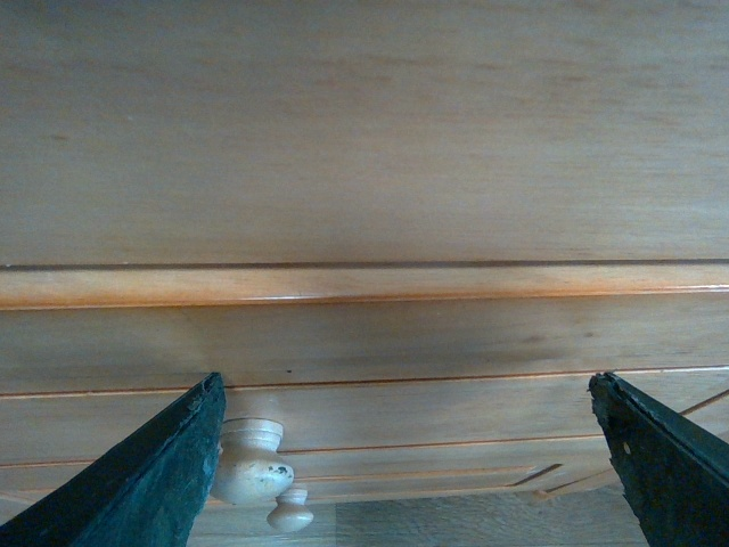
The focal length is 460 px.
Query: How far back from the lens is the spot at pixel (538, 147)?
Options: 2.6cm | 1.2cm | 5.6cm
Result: 5.6cm
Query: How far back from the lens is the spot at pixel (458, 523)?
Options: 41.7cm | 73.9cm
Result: 41.7cm
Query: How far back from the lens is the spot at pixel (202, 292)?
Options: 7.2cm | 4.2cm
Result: 7.2cm
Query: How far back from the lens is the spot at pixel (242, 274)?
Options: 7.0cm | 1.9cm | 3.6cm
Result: 7.0cm
